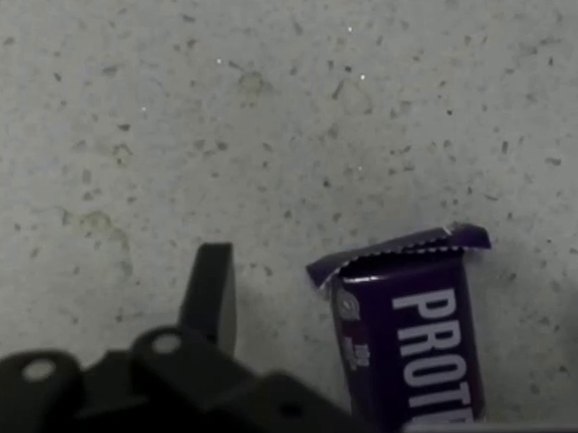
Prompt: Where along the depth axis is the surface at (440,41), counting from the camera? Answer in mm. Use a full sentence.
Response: The surface at (440,41) has a depth from the camera of 199 mm.

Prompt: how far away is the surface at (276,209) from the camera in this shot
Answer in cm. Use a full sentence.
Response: The surface at (276,209) appears at a camera distance of 20.9 cm.

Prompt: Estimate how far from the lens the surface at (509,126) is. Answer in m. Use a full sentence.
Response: The surface at (509,126) has a depth from the camera of 0.204 m.

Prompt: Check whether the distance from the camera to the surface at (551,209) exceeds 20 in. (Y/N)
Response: N

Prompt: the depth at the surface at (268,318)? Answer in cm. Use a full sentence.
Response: Seen from the camera, the surface at (268,318) lies at a depth of 21.6 cm.

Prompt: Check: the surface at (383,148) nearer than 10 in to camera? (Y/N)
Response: Y

